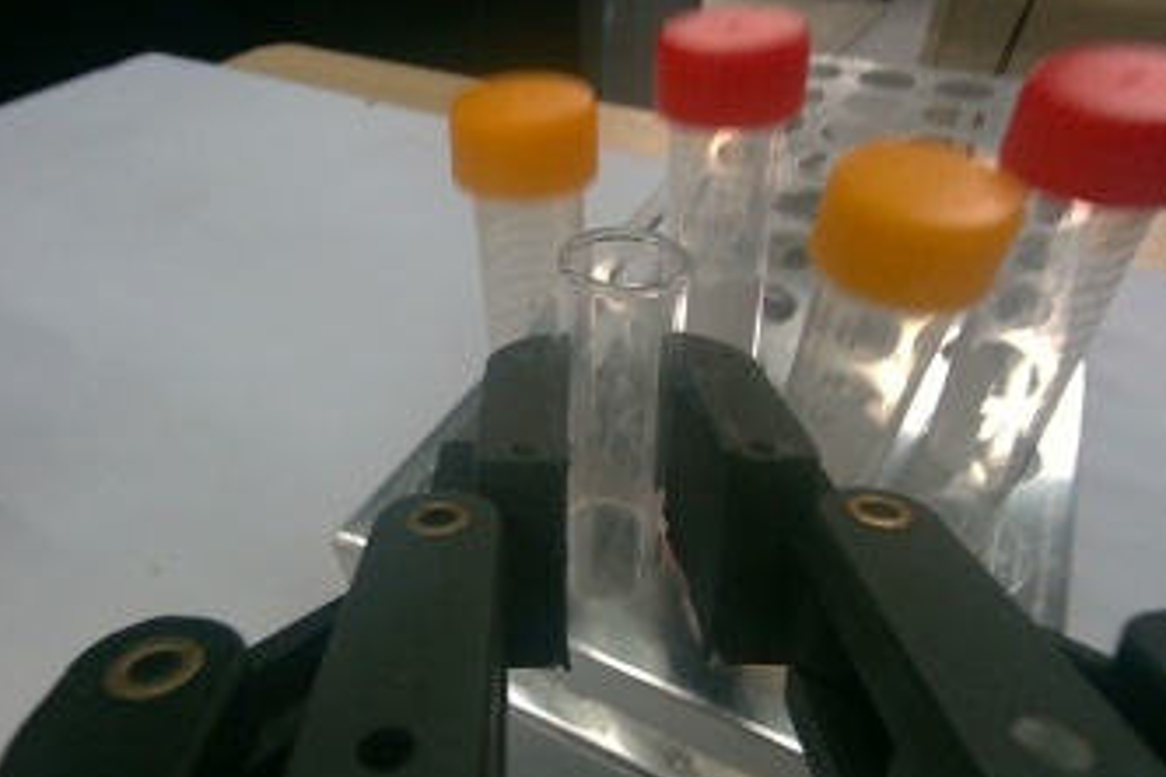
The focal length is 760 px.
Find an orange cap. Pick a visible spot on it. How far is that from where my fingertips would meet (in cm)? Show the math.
Where the fingertips would meet: pixel (619, 454), depth ≈ 11.2 cm
Orange cap: pixel (519, 120), depth ≈ 10.0 cm
Forward = object depth − fingertip depth = 10.0 − 11.2 = -1.2 cm
Right of the fingertips ≈ -1.4 cm
Down from the fingertips ≈ -4.4 cm
Total distance = √(forward² + right² + down²) = √((-1.2)² + (-1.4)² + (-4.4)²) = 4.8 cm
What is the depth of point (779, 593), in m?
0.08
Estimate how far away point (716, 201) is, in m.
0.11
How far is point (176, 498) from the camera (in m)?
0.22
